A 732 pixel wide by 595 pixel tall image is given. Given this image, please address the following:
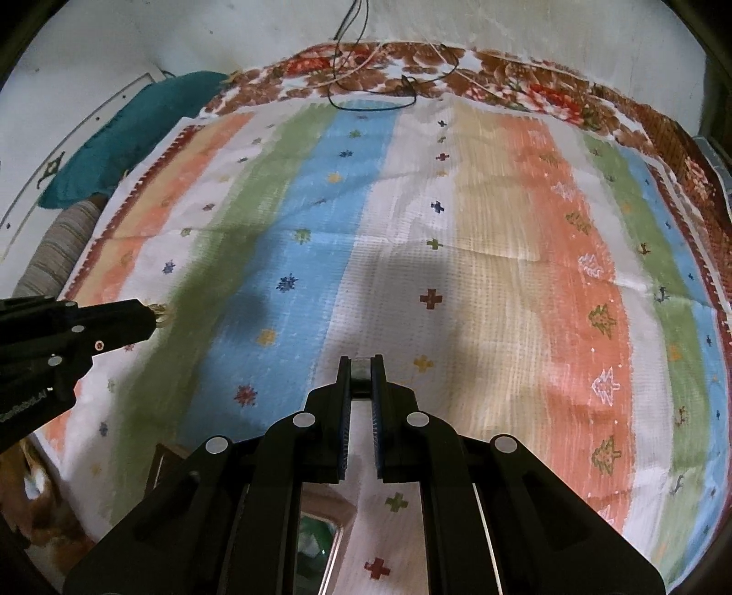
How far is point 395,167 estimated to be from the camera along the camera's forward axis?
348 millimetres

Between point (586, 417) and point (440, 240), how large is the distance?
0.224 m

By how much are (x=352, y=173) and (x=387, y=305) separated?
0.676 feet

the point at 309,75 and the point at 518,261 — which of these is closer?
the point at 518,261

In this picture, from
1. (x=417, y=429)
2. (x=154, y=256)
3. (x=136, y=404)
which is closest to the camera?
(x=417, y=429)

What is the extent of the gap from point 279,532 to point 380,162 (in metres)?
0.397

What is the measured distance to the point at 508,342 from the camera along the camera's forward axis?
215 mm

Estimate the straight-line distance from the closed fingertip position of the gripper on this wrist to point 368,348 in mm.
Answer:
100

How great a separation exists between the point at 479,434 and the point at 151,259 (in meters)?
0.445

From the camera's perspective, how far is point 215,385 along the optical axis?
22.5 cm

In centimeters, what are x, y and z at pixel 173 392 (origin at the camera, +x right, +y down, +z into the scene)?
(-18.9, 9.2, 21.9)

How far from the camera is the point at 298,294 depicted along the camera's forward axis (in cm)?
26.5

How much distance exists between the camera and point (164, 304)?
0.275 metres

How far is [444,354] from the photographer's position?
0.218 metres

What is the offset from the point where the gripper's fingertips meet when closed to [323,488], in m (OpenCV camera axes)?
(-0.033, 0.108, 0.049)

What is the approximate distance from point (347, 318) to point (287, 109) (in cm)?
52.9

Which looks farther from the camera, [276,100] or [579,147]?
[276,100]

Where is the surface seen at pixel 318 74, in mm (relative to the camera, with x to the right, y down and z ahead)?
(-126, -604, 574)

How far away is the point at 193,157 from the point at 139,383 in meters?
0.481

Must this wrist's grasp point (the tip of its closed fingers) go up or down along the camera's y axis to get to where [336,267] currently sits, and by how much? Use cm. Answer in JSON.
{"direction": "up", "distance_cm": 6.7}

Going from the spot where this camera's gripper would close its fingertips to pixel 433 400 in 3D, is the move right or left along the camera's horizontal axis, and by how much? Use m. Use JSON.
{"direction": "right", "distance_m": 0.051}

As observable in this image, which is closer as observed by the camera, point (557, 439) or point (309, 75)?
point (557, 439)

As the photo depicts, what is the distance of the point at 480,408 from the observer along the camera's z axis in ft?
0.633

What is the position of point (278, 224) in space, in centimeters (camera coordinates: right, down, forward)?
(-10.4, -9.0, 31.8)

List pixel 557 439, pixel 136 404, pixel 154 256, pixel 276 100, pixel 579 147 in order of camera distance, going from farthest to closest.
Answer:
1. pixel 276 100
2. pixel 579 147
3. pixel 154 256
4. pixel 136 404
5. pixel 557 439

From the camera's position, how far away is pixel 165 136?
0.538 m

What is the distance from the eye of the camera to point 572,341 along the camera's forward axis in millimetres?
206
